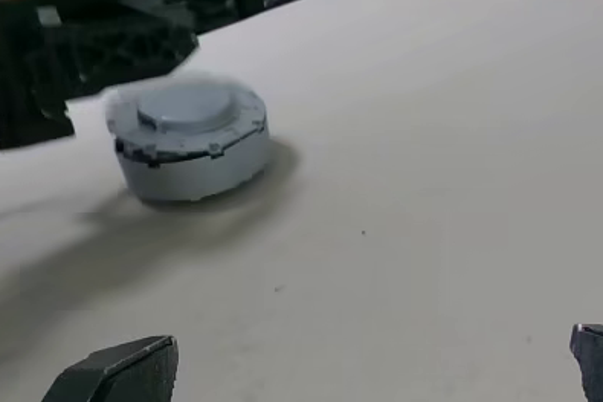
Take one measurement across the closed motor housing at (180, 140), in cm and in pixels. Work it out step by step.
Actual span ≈ 8.3 cm
Opposite edges: (117, 155), (266, 122)
Span in the image = √((266 − 117)² + (155 − 122)²) = 153 px
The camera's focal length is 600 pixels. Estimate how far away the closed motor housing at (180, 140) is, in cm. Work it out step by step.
Depth = focal length × actual span ÷ span in the image = 600 × 8.3 ÷ 153 = 32.5 cm
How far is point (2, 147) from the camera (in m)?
0.286
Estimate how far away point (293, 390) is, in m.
0.233
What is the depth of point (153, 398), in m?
0.093
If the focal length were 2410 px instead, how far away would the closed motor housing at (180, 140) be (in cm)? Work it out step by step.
Depth = focal length × actual span ÷ span in the image = 2410 × 8.3 ÷ 153 = 130.7 cm
